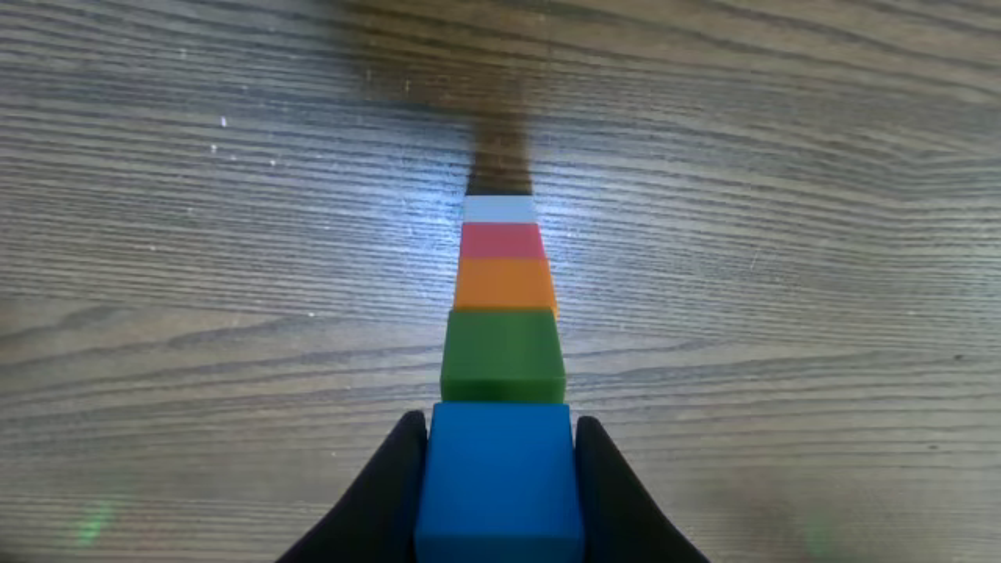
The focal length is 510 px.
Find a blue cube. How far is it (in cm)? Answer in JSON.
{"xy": [523, 494], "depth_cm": 7.6}
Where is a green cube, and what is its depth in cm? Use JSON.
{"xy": [502, 365], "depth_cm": 10.2}
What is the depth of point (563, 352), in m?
0.230
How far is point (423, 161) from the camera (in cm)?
18.6
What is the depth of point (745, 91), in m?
0.176
